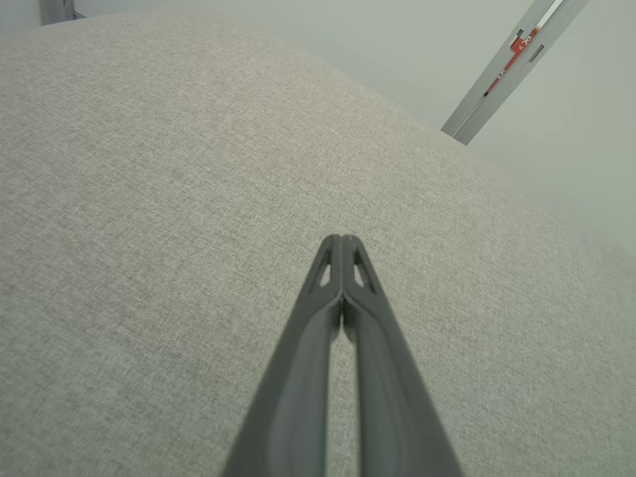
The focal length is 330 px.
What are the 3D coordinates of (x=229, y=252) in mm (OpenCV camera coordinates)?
(-49, 8, 182)

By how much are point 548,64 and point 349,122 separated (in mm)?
560

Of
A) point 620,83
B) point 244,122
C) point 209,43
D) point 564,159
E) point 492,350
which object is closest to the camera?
point 492,350

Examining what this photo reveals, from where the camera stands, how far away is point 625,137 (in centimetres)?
62.5

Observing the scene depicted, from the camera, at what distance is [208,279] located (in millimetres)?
170

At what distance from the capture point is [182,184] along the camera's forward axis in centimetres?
19.7

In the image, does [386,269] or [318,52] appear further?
[318,52]

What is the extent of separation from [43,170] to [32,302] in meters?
0.076

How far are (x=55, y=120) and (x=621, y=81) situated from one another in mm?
876

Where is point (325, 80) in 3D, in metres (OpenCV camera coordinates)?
(0.010, -0.185, 0.369)

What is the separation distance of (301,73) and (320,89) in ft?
0.112

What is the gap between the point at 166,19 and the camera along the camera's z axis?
1.117 ft

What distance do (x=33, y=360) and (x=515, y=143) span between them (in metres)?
0.853

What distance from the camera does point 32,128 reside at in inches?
7.29

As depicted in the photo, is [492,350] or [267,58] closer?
[492,350]

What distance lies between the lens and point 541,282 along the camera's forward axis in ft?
0.872

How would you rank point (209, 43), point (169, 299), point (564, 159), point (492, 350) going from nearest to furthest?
point (169, 299) < point (492, 350) < point (209, 43) < point (564, 159)

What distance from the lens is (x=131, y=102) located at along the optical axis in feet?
0.743

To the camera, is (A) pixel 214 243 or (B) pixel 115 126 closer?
(A) pixel 214 243

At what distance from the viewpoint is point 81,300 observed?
14.7 cm

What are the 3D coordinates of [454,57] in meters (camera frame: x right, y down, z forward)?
(0.286, -0.378, 0.641)

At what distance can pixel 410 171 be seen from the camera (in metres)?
0.300

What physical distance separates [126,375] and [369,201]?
185 millimetres
